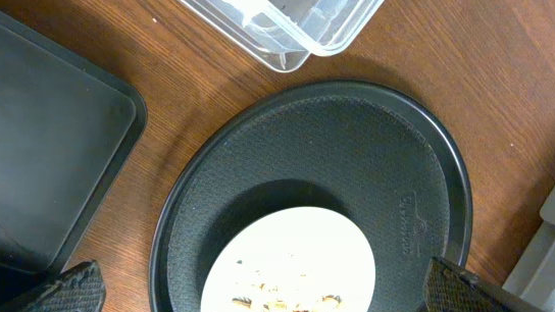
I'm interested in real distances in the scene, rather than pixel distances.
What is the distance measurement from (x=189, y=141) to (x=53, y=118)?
105mm

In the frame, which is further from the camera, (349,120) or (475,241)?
(475,241)

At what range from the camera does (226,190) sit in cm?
30.8

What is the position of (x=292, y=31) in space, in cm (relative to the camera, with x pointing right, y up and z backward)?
(0.9, 7.5, -19.9)

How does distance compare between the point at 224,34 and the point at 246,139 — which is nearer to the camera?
the point at 224,34

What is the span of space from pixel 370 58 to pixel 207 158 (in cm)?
19.1

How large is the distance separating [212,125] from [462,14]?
11.81 inches

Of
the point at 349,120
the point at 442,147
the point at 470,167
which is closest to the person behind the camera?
the point at 349,120

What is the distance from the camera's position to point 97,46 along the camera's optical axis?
25.4cm

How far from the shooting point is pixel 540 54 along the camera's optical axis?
0.420 metres

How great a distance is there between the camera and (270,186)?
1.058 ft

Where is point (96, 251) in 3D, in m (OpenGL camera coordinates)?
(-0.156, -0.082, -0.279)

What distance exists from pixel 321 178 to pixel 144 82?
0.190 m

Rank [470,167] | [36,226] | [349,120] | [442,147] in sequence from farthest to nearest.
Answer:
[470,167]
[442,147]
[349,120]
[36,226]

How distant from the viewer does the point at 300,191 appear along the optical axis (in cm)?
33.4

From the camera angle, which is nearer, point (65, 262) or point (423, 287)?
point (65, 262)

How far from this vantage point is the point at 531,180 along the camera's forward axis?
0.456 metres

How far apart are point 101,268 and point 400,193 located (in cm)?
31.2

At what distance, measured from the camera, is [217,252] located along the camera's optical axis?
31.5 cm

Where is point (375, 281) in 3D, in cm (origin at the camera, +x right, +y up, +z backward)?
(11.5, -14.7, -38.8)

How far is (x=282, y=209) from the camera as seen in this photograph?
331mm

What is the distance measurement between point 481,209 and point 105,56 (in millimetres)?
459

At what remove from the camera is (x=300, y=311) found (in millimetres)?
349
